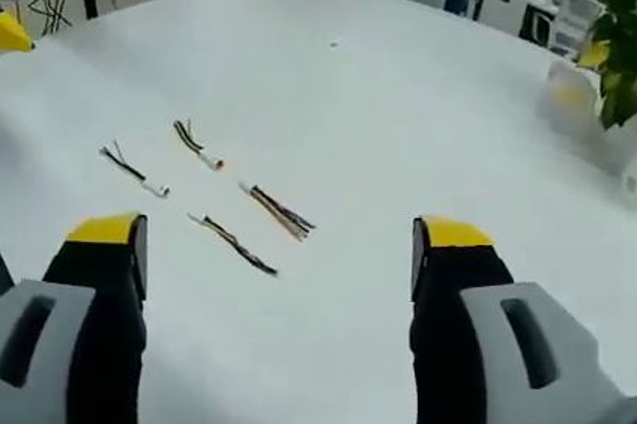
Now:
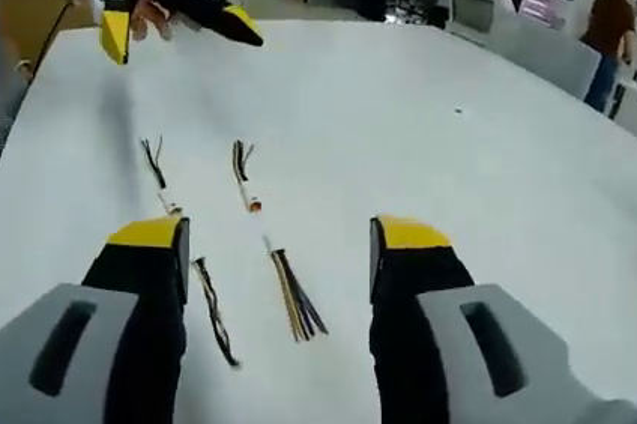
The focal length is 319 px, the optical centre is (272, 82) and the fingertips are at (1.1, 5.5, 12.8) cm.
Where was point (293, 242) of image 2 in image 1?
[261, 177]
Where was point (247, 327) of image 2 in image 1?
[265, 246]
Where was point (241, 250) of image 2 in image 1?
[227, 198]
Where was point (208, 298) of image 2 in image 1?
[228, 240]
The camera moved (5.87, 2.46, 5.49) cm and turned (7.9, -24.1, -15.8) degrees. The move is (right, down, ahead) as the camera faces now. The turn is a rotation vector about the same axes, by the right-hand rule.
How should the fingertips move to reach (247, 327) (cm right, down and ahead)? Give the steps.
In image 1: (265, 246)
Lens distortion: noticeable, but triangulation still works here
Without the rotation = (265, 246) rotated by (-7.9, 24.1, 15.8) degrees = (350, 328)
Parallax in x = 350 − 247 = 103 px
Pixels from centre = 350 − 272 = 78 px
Depth = (focal length × move right − pixels from centre × move ahead) ÷ parallax = (319 × 5.87 − 78 × 5.49) ÷ 103 = (1872.53 − 428.22) ÷ 103 = 1444.31 ÷ 103 = 14.0 cm
Right of the camera ≈ -1.4 cm
Down from the camera ≈ 13.7 cm
Offset = (right, down, depth) − fingertips = (-1.4, 13.7, 14.0) − (1.1, 5.5, 12.8) = (-2.5, 8.2, 1.2) cm
Between the fingers? no
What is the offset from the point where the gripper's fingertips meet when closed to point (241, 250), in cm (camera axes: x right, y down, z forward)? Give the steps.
In image 1: (227, 198)
Lens distortion: noticeable, but triangulation still works here
Without the rotation = (227, 198) rotated by (-7.9, 24.1, 15.8) degrees = (324, 253)
Parallax in x = 324 − 241 = 83 px
Pixels from centre = 324 − 272 = 52 px
Depth = (focal length × move right − pixels from centre × move ahead) ÷ parallax = (319 × 5.87 − 52 × 5.49) ÷ 83 = (1872.53 − 285.48) ÷ 83 = 1587.05 ÷ 83 = 19.1 cm
Right of the camera ≈ -2.1 cm
Down from the camera ≈ 11.2 cm
Offset = (right, down, depth) − fingertips = (-2.1, 11.2, 19.1) − (1.1, 5.5, 12.8) = (-3.2, 5.7, 6.3) cm
Between the fingers? no
